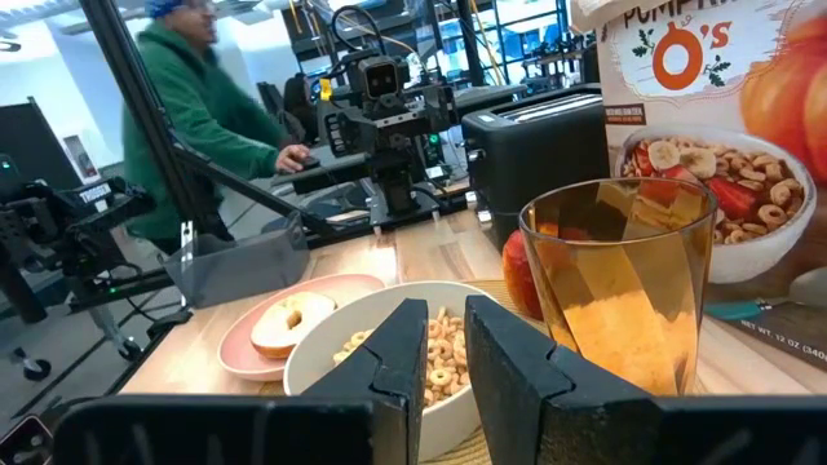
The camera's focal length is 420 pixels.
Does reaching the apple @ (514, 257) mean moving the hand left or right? For alignment with the apple @ (514, 257), the direction of travel is right.
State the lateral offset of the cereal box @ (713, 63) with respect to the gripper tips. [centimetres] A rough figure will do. The side-to-side move that centers the gripper on the cereal box @ (713, 63) is 18 centimetres right.
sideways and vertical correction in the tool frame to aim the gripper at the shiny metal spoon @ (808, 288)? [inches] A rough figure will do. To line the gripper up with the shiny metal spoon @ (808, 288) in its own frame, it should move 10 inches right and 3 inches down.
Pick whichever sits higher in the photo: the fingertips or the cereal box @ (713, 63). In the photo, the cereal box @ (713, 63) appears higher than the fingertips.
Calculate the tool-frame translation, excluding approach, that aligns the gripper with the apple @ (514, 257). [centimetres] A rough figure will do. To line the gripper up with the apple @ (514, 257) in its own frame, it should move 9 centimetres right and 10 centimetres down.
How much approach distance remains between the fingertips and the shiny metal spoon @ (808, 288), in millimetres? In the gripper's forward direction, the gap from the tips to the shiny metal spoon @ (808, 288) measures 142 millimetres.
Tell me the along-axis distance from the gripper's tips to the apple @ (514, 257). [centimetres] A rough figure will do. Ignoring sideways offset, the apple @ (514, 257) is ahead of the fingertips along the gripper's axis by 26 centimetres.
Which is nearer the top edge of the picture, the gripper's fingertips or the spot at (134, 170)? The spot at (134, 170) is closer to the top edge than the gripper's fingertips.
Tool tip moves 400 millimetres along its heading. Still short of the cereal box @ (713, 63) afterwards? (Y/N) N.
